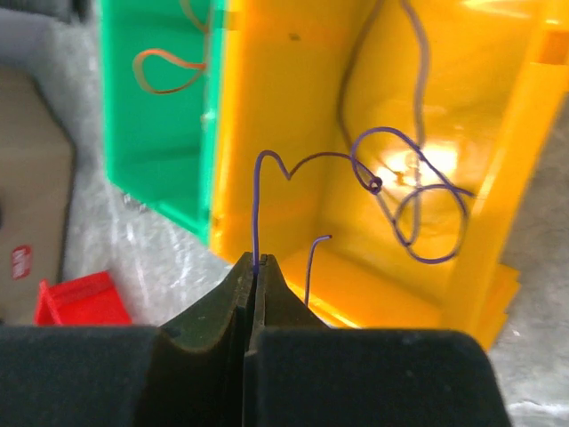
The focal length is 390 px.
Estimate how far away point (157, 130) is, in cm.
27.4
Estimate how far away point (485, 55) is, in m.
0.161
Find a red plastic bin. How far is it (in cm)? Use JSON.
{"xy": [82, 302], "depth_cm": 46.5}
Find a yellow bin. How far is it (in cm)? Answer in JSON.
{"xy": [278, 53], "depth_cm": 16.8}
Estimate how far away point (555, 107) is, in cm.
8.9
